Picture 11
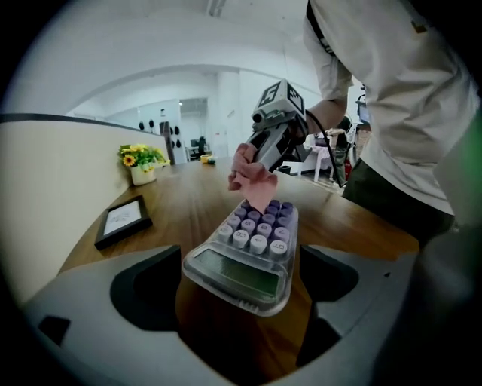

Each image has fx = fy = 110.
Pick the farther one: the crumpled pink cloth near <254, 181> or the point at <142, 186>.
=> The point at <142, 186>, by depth.
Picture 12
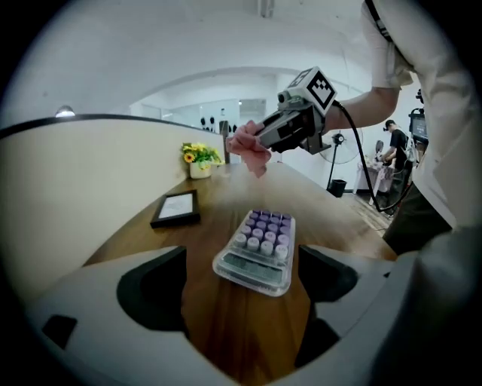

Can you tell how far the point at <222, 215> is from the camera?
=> I'd estimate 269 mm.
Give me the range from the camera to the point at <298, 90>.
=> Somewhere near 143 mm.
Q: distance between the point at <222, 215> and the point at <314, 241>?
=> ~208 mm
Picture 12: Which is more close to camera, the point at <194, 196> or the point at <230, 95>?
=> Going with the point at <194, 196>.
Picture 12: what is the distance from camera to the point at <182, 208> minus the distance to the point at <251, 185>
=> That's about -174 mm.
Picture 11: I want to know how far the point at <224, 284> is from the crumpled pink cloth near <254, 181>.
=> Estimated: 119 mm.
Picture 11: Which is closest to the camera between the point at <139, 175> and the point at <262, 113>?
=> It looks like the point at <262, 113> is nearer.
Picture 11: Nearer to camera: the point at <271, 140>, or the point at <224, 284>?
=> The point at <224, 284> is closest.
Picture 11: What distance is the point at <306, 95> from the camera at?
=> The camera is 2021 mm from the point at <306, 95>.
